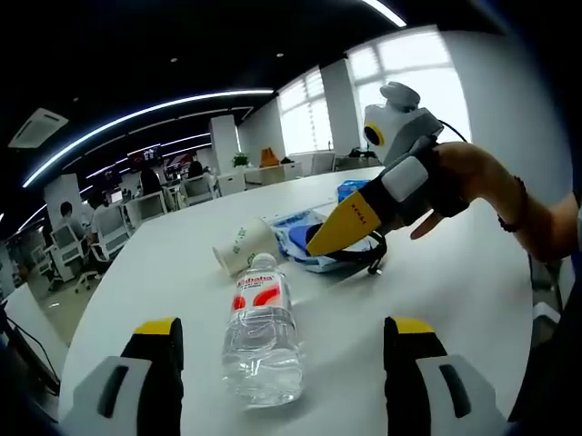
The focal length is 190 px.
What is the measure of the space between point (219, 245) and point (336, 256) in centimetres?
17.2

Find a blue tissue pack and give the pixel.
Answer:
(354, 186)

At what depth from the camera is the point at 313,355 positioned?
147mm

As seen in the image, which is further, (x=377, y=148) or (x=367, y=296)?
(x=367, y=296)

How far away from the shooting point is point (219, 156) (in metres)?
5.202

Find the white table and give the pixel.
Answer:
[464, 292]

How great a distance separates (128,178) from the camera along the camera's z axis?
2.607 m

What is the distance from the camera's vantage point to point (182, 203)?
276.1 cm

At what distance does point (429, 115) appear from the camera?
0.126 meters

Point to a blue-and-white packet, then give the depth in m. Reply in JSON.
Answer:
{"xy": [298, 234], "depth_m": 0.353}

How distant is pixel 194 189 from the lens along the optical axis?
2763 millimetres

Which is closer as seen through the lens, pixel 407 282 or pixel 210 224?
pixel 407 282

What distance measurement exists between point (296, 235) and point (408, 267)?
20.2 centimetres

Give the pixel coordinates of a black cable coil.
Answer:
(356, 253)

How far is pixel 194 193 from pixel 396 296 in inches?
123.83

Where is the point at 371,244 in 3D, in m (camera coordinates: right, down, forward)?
(0.125, 0.022, 0.273)

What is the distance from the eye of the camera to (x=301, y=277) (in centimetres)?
26.2

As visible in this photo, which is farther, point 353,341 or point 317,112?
point 317,112

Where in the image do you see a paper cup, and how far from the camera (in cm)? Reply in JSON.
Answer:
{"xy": [239, 248], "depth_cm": 27.3}

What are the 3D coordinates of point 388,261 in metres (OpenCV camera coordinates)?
(0.151, 0.047, 0.262)

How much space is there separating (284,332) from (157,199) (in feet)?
8.500

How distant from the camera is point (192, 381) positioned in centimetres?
11.9

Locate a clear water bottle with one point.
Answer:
[263, 338]
